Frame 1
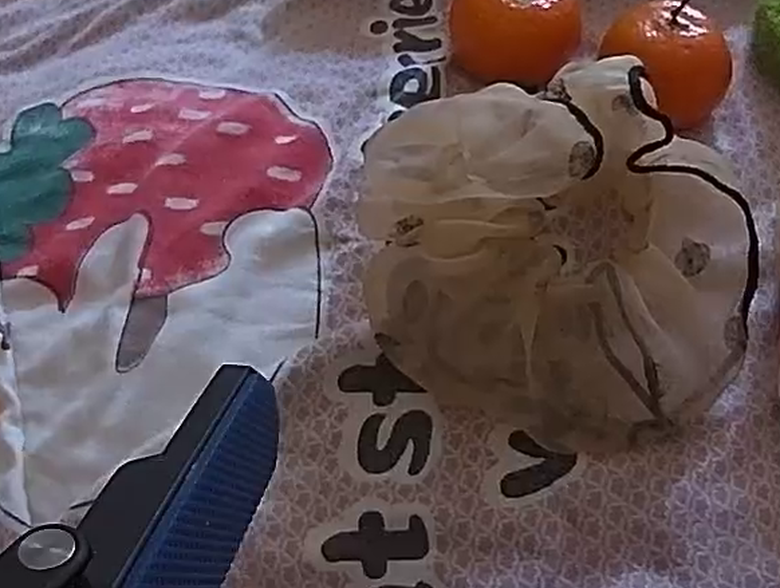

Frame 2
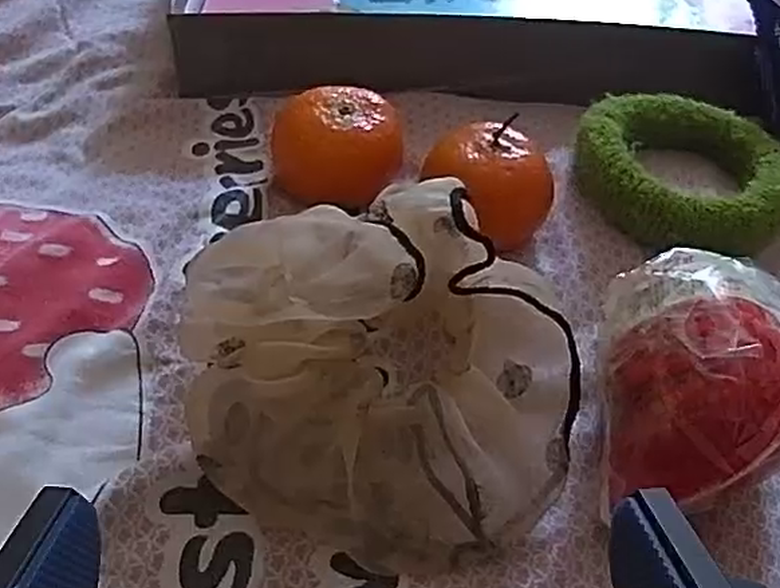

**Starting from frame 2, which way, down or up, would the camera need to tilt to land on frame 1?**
down

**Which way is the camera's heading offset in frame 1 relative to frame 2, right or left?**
left

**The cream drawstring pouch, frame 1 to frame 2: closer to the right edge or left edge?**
left edge

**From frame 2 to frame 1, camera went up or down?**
down

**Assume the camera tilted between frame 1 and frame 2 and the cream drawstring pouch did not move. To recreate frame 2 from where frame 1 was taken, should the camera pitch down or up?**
up

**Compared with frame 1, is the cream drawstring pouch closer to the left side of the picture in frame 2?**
yes

